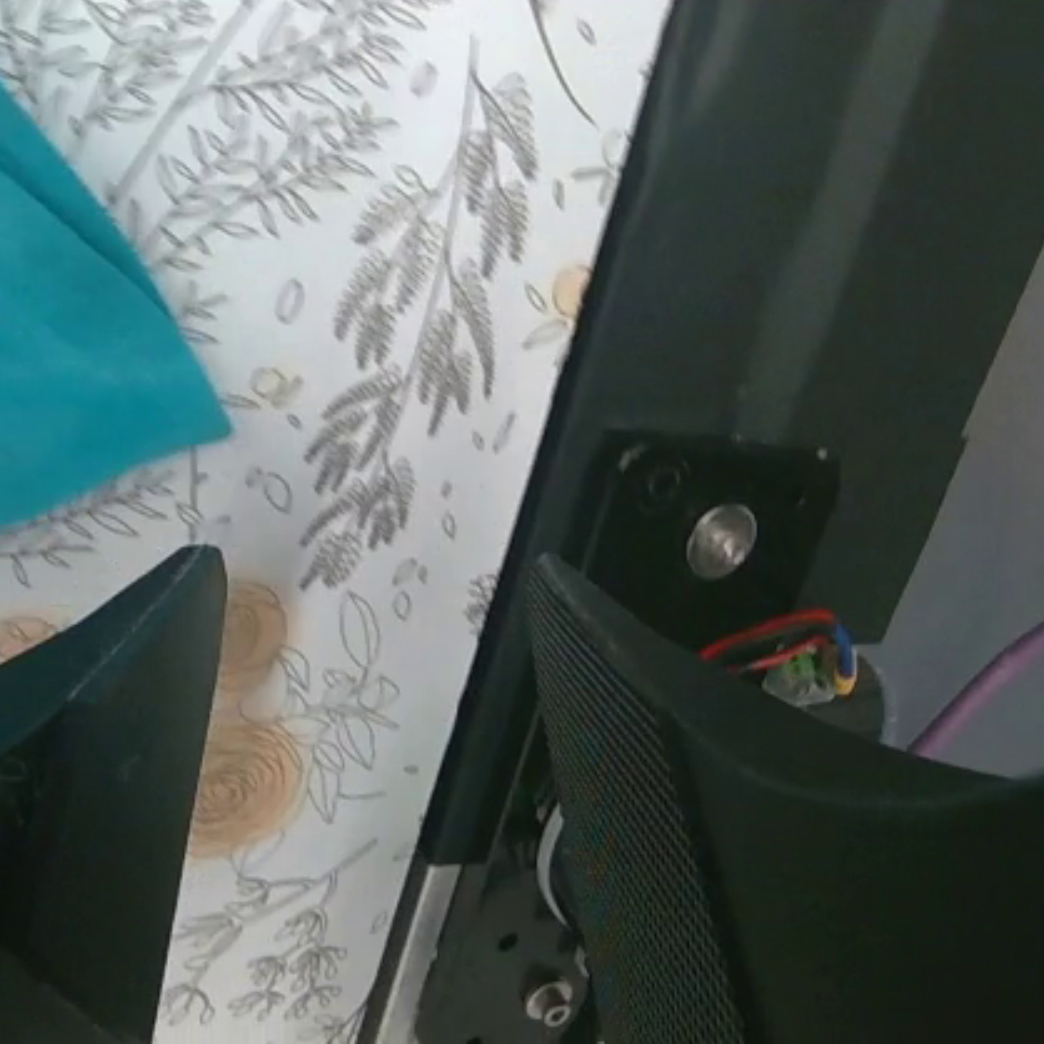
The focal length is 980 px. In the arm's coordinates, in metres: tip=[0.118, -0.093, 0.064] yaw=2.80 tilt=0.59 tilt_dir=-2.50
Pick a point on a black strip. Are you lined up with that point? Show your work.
Black strip: pixel (847, 221)
Where the gripper would land: (278, 445)
Offset right in the picture ≈ 0.133 m
Offset up in the picture ≈ 0.038 m
Picture right, in the arm's axes = (cos(yaw), sin(yaw)) = (cos(2.80), sin(2.80)) = (-0.942, 0.335)
Picture up, in the arm's axes = (-sin(yaw), cos(yaw)) = (-0.335, -0.942)
Move = offset right × picture right + offset up × picture up = 0.133 × (-0.942, 0.335) + 0.038 × (-0.335, -0.942) = (-0.138, 0.009) m
New position = tip + move = (0.118, -0.093) + (-0.138, 0.009) = (-0.020, -0.084) m
Distance to move = √((-0.138)² + 0.009²) = 0.138 m
Lined up (within 0.02 m)? 0.138 ≥ 0.02, so no
